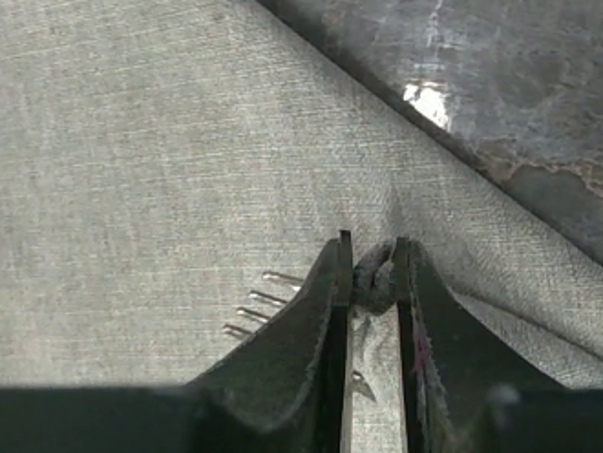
1. Depth check: which is nearer the camera, point (148,64) or point (412,294)?
point (412,294)
2. Point (362,8) and point (185,161): which of them is farther from the lens?
point (185,161)
3. Does point (591,384) sit beyond the 20cm mark from the camera?
no
4. Depth reading at point (99,309) in cm? Digits only.
21.9
5. Estimate depth: point (560,163). Give it in cm. Digits only.
15.6
